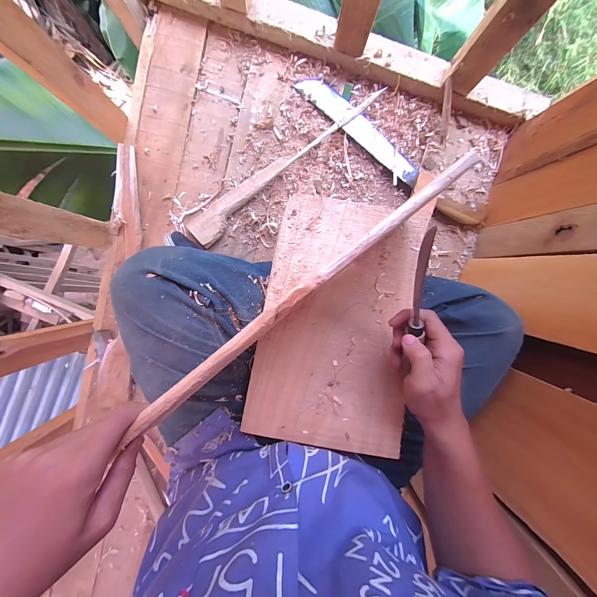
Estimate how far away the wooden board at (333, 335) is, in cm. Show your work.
Endpoints: (352, 202), (318, 447)
Real size ≈ 33.0 cm
Size in the image = √((352 − 318)² + (447 − 202)²) = 247 px
Focal length ≈ 250 px
Distance from the camera = focal length × real size ÷ size in the image = 250 × 33.0 ÷ 247 = 33.4 cm
